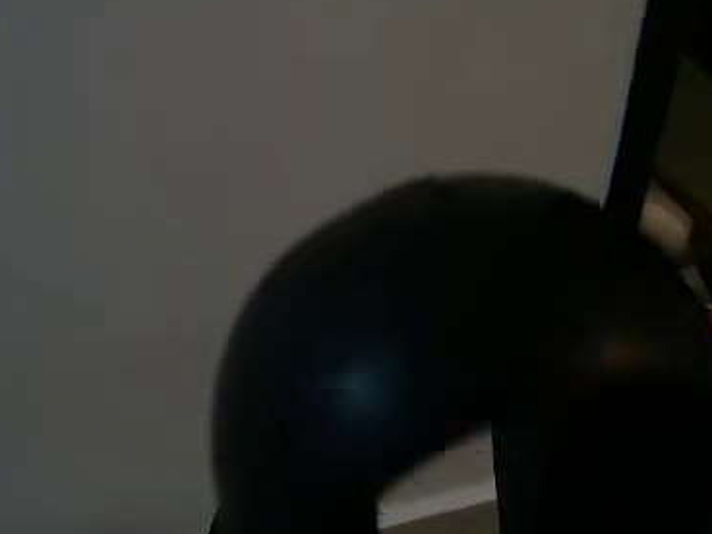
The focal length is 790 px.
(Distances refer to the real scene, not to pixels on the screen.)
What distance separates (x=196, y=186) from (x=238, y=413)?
0.46 metres

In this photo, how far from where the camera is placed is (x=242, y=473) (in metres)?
0.07

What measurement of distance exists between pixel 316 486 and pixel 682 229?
1004 millimetres

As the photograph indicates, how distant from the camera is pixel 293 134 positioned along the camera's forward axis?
1.665ft

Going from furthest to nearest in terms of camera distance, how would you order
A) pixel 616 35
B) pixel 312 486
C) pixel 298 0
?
pixel 616 35, pixel 298 0, pixel 312 486

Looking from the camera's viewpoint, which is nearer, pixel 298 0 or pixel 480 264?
pixel 480 264

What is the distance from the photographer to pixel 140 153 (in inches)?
19.21

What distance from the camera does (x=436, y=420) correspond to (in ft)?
0.22

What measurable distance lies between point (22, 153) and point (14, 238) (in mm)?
62

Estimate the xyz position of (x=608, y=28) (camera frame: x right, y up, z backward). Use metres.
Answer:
(0.169, 0.161, -0.518)

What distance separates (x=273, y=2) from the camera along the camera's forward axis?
44.9cm

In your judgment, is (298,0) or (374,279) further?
(298,0)

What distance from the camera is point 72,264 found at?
52.3 cm

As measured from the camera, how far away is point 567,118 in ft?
1.82

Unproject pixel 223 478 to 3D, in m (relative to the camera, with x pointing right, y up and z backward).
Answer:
(-0.012, -0.019, -0.071)

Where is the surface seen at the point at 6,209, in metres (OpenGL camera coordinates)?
(-0.219, 0.036, -0.487)

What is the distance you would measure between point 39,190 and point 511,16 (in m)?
0.32

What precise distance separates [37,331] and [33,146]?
5.78 inches

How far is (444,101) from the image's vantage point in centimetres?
52.1

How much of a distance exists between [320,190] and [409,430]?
0.48 metres

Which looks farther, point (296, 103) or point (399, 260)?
point (296, 103)

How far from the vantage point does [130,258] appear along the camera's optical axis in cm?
53.3

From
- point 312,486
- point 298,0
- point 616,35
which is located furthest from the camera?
point 616,35
